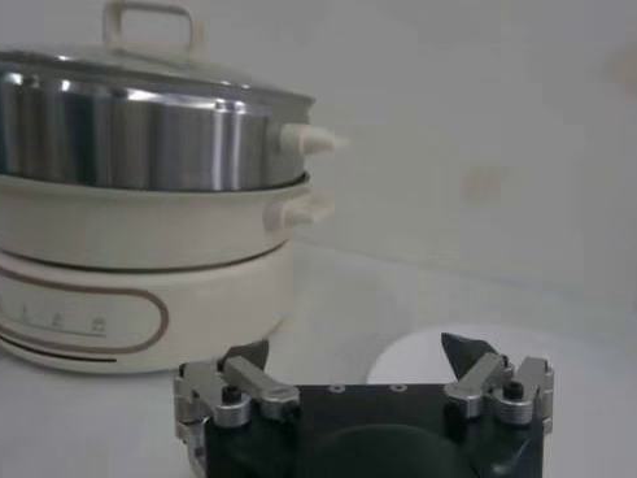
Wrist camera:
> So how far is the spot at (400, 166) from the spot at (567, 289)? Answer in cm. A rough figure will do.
32
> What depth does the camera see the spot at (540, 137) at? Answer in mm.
589
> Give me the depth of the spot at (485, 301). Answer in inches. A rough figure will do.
22
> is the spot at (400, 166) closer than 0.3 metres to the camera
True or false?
false
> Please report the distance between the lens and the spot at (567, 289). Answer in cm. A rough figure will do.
63
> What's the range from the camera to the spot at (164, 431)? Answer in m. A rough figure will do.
0.29
